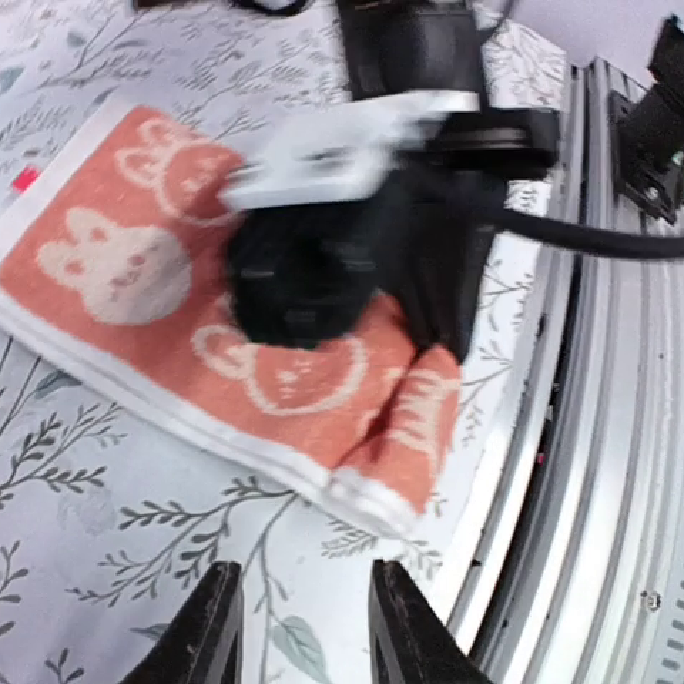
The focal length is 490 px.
[request] To move the red tag at pixel (x=32, y=171) toward the frame edge it is already nearest, should the wrist yaw left or right?
[reply] Right
[request] From the camera's view, is it false that the red tag at pixel (x=32, y=171) is to the right of the gripper?
[reply] Yes
[request] Would the towel at pixel (x=99, y=270) be right of centre in a horizontally flipped copy of this image?
[reply] Yes
